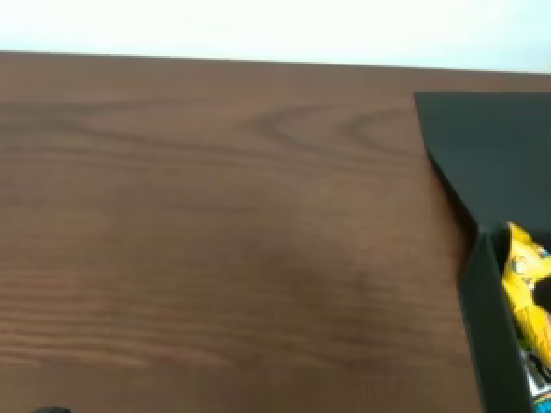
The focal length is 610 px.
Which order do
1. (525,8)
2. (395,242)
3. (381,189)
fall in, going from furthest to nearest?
(525,8) > (381,189) > (395,242)

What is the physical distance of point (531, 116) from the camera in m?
0.610

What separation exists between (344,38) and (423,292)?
0.322 meters

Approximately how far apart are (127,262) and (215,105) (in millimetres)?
196

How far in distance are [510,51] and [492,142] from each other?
0.499ft

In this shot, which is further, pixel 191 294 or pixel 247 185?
pixel 247 185

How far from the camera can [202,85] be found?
0.649 metres

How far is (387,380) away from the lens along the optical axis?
0.440 m

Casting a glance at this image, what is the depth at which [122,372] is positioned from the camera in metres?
0.454

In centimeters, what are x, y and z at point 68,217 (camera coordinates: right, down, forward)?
(-17.4, 1.0, 54.3)

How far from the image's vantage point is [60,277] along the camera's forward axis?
506 millimetres

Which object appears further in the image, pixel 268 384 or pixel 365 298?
pixel 365 298

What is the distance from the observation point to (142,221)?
53.9 cm

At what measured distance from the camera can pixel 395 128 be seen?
606mm

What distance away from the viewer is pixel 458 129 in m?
0.600

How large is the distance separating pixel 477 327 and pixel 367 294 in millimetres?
93

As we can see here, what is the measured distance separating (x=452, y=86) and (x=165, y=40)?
1.049ft

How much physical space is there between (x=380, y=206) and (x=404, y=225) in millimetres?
29

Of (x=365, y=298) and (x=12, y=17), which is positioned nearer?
(x=365, y=298)

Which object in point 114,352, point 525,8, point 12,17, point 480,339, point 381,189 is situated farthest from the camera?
point 12,17

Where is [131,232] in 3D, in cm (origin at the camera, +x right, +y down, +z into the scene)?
(-11.9, 2.3, 53.1)

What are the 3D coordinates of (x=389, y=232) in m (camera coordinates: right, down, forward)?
(0.101, 0.023, 0.524)

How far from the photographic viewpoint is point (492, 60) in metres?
0.681
